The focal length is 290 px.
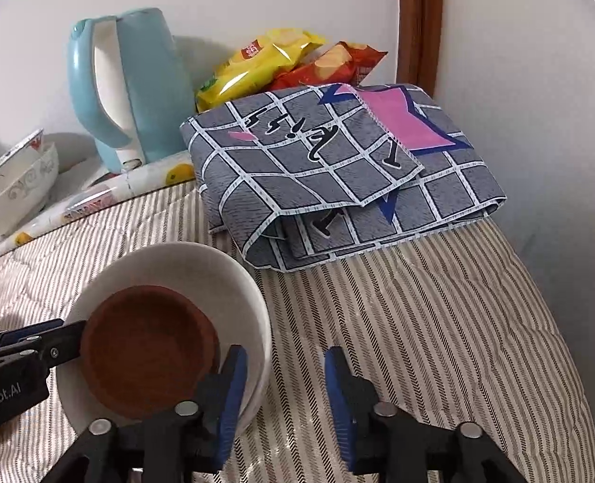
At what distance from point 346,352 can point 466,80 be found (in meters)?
0.439

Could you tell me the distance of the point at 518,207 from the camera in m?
0.320

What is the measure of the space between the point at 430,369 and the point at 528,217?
0.979 ft

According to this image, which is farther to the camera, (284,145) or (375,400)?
(284,145)

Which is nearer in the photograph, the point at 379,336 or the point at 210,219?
the point at 379,336

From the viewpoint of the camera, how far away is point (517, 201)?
320mm

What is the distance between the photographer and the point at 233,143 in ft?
0.748

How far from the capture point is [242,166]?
20.0 cm

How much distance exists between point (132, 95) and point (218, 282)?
25.0 cm

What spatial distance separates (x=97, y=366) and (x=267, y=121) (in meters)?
0.236

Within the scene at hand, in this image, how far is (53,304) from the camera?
0.201 meters

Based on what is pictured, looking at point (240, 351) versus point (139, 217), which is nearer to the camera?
point (240, 351)

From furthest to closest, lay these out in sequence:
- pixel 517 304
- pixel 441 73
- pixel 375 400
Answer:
pixel 441 73, pixel 517 304, pixel 375 400

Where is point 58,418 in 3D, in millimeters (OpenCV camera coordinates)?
(-183, 127, 132)

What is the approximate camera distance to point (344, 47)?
28.1 centimetres

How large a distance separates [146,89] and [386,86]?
0.272 metres

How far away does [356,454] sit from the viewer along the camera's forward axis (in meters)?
0.059

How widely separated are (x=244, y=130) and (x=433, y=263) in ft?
0.656

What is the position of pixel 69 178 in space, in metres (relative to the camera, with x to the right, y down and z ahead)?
(-0.372, -0.121, 0.363)

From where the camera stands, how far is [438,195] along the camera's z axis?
23.5 centimetres

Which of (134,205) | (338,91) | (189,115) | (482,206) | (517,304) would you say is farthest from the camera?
(189,115)

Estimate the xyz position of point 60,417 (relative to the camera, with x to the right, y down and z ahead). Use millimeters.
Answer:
(-182, 126, 133)

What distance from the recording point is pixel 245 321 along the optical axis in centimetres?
13.5
